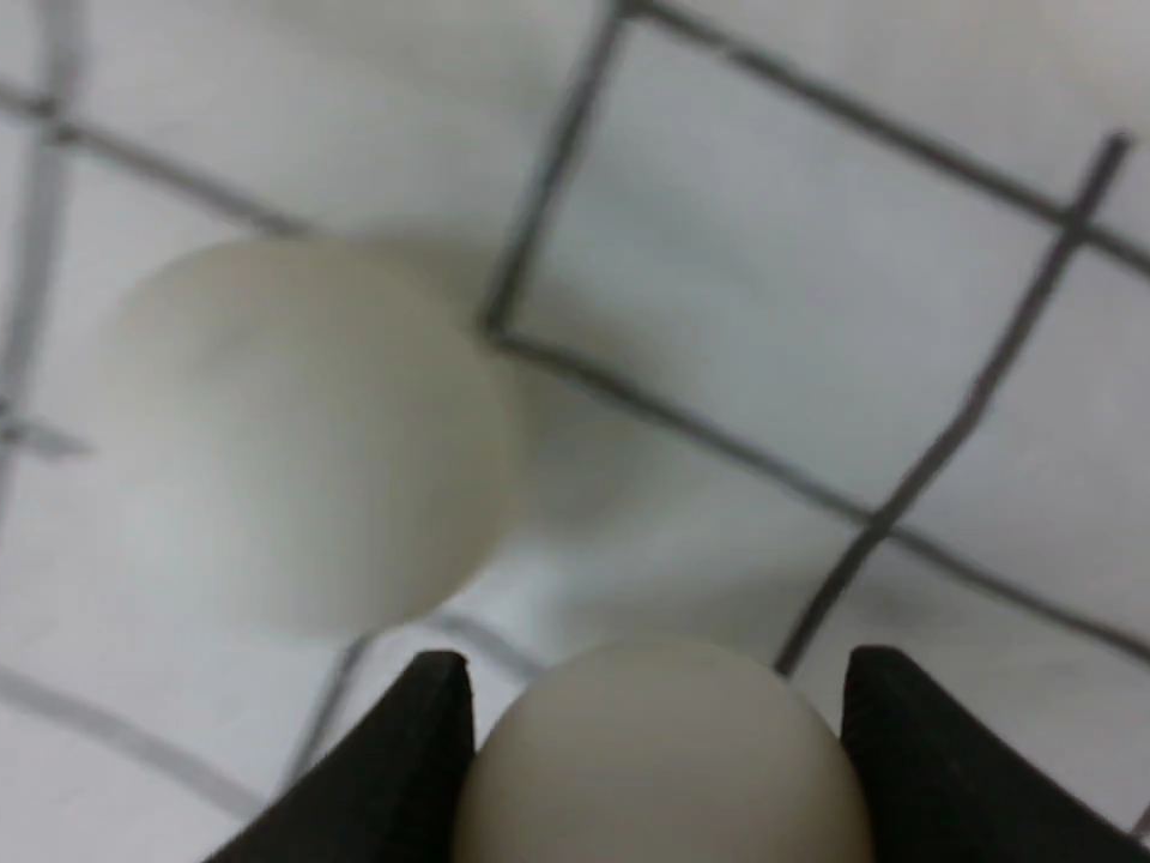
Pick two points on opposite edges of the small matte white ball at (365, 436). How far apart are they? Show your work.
True size ≈ 4.8 cm
Edge pixels: (95, 436), (516, 436)
Size in pixels = 516 - 95 = 421 px
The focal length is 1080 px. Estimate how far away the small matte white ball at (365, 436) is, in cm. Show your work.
Distance from the camera = focal length * true size / size in pixels = 1080 * 4.8 / 421 = 12.3 cm
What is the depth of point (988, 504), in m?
0.12
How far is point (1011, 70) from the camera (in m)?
0.10
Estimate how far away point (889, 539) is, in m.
0.12
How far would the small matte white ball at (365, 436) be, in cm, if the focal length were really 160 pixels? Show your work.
Distance from the camera = focal length * true size / size in pixels = 160 * 4.8 / 421 = 1.8 cm
